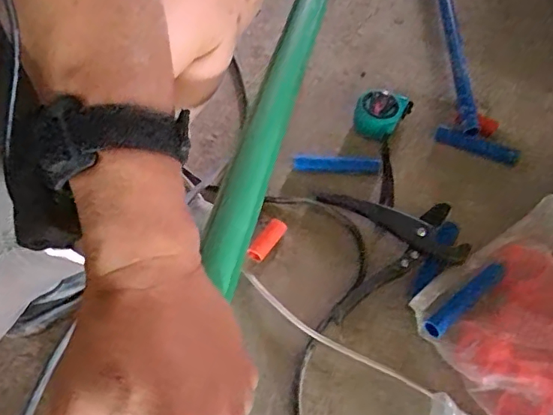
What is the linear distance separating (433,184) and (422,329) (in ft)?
0.749

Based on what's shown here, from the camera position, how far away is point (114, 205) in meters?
0.233

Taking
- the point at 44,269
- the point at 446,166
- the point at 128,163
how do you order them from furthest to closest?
the point at 446,166, the point at 44,269, the point at 128,163

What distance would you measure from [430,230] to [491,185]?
0.142 m

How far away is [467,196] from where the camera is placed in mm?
672

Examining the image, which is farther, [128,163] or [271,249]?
[271,249]

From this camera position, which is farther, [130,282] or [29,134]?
[29,134]

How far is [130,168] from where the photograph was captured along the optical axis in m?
0.238

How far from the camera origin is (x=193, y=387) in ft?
0.721

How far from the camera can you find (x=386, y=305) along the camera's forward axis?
0.568 metres

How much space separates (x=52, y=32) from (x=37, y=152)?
57 mm

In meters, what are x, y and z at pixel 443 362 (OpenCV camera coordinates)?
(0.171, 0.159, 0.533)

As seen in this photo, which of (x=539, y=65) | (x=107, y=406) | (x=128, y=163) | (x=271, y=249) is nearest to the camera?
(x=107, y=406)

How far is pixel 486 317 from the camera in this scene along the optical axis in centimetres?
52.8

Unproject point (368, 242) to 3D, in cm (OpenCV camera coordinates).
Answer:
(10.6, 4.1, 60.8)

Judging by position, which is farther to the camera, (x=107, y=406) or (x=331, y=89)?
(x=331, y=89)

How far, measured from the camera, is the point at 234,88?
2.558 feet

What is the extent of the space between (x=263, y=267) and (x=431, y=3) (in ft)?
1.639

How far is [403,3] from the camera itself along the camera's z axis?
2.725 feet

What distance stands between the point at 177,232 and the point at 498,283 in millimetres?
417

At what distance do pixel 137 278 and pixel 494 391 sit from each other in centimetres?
40.4

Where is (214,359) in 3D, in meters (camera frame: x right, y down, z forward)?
(-0.028, 0.070, 0.237)

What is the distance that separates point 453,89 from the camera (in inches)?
28.66
